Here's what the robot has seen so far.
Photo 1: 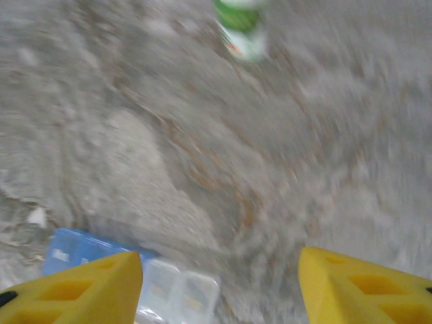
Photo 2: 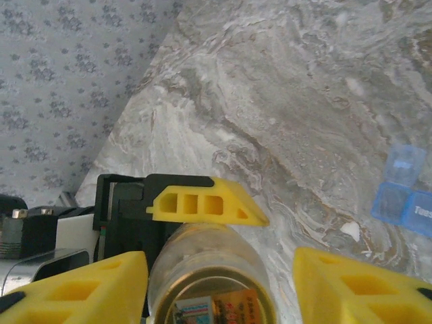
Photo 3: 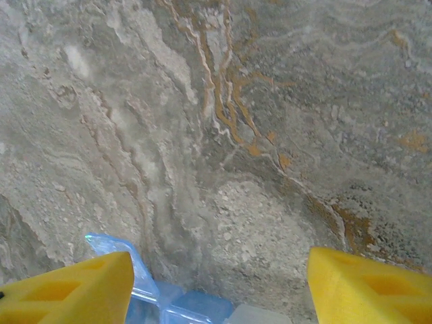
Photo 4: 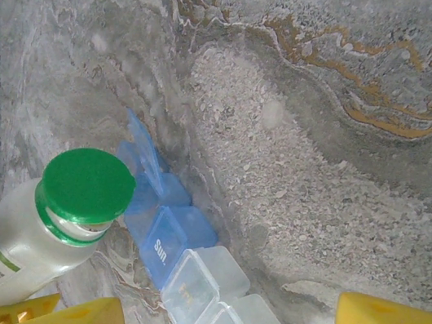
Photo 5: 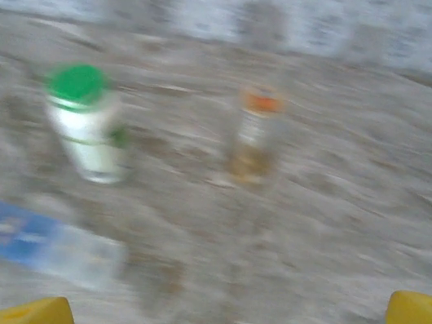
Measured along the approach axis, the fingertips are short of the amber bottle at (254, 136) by 0.196 metres.
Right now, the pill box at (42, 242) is 0.240 metres from the gripper tips.
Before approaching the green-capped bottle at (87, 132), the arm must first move 0.110 metres left and 0.006 metres up.
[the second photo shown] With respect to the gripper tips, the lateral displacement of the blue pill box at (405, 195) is 0.185 metres right.
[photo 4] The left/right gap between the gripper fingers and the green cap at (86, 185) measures 0.060 metres left.
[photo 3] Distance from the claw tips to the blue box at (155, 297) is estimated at 0.053 metres.
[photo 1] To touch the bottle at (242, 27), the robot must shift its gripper 0.018 metres right, 0.079 metres up and 0.144 metres forward.
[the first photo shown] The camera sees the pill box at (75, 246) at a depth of 0.211 metres.
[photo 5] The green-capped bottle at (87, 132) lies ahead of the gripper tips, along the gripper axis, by 0.178 metres.
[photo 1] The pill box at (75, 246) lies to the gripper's left.
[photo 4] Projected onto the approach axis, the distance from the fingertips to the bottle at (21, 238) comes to 0.050 metres.
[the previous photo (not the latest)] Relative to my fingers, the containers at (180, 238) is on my left.
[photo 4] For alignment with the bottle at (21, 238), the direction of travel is left.
